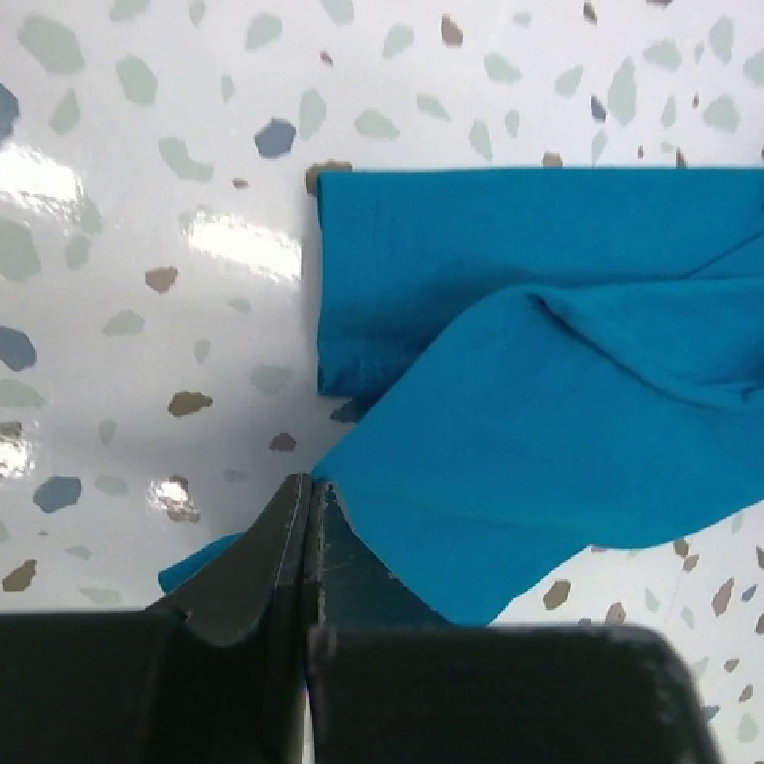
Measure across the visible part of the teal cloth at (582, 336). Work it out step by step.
Actual size ~ 16.7 cm
Opposite edges: (568, 170), (601, 545)
Size in the image = sqrt((601 - 568)**2 + (545 - 170)**2) = 376 px
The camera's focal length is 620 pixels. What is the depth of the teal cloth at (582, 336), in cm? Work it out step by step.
Distance = focal length * actual size / size in the image = 620 * 16.7 / 376 = 27.5 cm
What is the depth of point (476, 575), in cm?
26.3
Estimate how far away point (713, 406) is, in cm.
28.6
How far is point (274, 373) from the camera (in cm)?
23.0
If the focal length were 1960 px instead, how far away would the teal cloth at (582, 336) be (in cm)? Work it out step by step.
Distance = focal length * actual size / size in the image = 1960 * 16.7 / 376 = 87.1 cm
